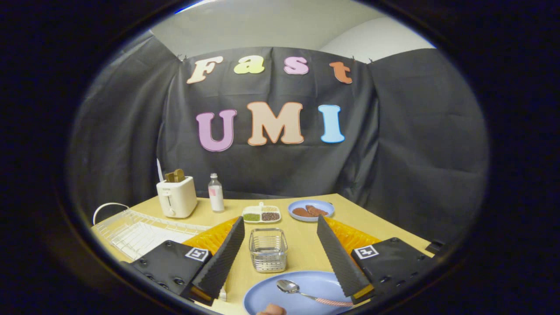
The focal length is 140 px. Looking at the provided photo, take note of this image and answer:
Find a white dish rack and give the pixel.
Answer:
(140, 232)

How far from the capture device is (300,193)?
100.2cm

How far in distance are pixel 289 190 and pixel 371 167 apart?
2.263 feet

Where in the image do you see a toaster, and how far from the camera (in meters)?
(177, 197), 0.426 meters

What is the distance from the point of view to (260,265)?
220mm

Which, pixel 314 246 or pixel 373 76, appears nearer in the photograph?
pixel 314 246

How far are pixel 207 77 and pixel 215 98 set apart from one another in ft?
0.838

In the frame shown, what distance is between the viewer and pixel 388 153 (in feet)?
2.968

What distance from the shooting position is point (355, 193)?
0.988 meters

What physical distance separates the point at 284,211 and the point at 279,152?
48.5cm

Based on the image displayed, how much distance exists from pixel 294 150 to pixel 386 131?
2.617 feet

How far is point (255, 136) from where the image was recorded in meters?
0.932

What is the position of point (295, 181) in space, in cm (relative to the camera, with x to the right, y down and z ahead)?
(8.9, 14.8, 100.1)

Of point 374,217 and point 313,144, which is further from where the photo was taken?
point 313,144

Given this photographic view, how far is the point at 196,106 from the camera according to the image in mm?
818

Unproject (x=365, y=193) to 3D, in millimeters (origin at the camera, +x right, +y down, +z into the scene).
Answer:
(682, 280, 1018)

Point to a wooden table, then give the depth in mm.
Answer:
[306,249], 341 mm

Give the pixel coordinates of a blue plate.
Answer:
(306,291)

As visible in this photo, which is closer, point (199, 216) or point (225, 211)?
point (199, 216)

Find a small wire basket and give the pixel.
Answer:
[267, 249]

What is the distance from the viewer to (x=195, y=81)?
0.770m

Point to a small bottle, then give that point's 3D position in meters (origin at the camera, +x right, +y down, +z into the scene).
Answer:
(215, 192), at (-0.290, 0.144, 0.557)

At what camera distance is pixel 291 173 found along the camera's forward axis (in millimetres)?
1002
